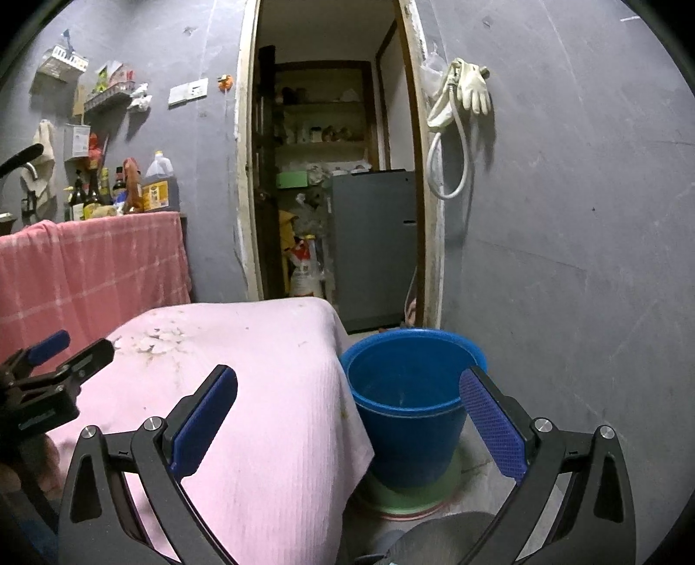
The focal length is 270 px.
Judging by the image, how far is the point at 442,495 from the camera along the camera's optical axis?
0.47 metres

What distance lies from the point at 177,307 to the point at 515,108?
1.06m

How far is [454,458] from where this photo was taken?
52.9cm

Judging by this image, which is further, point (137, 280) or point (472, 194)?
point (472, 194)

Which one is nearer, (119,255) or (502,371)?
(119,255)

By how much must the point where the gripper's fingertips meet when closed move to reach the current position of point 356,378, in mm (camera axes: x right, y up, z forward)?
(24, -144, 395)

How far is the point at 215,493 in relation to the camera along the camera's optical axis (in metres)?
0.15

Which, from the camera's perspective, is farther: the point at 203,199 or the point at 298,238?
the point at 298,238

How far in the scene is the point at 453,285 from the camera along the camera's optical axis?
1.05 m

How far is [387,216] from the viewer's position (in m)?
1.33

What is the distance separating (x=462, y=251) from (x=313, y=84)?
1.99 metres

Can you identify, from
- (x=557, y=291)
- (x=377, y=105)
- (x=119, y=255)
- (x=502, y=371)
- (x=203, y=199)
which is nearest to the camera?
(x=119, y=255)

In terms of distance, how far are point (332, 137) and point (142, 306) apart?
6.572 feet

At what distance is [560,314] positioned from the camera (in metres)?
0.52

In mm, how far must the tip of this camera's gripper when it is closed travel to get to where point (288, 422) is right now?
154

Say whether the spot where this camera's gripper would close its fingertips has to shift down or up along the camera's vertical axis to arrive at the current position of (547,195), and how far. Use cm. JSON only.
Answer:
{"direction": "up", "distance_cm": 28.3}

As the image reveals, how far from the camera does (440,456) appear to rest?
41.4 centimetres

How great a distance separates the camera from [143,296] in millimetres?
566

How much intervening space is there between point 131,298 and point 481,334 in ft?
3.75

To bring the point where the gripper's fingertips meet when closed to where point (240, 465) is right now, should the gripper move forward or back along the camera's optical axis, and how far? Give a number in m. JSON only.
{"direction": "forward", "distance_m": 0.049}

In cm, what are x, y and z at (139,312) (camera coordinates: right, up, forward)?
(-53.5, -5.9, 54.7)

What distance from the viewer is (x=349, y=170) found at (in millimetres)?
2090

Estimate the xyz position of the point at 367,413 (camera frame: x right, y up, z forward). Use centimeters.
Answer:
(3.5, -18.8, 37.7)

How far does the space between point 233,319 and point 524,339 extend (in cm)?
78.8

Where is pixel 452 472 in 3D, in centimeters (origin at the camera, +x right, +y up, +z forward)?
(26.5, -44.6, 50.0)

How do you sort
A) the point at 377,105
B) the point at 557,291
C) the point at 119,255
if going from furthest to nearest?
the point at 377,105 → the point at 557,291 → the point at 119,255

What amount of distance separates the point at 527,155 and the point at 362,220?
0.87 metres
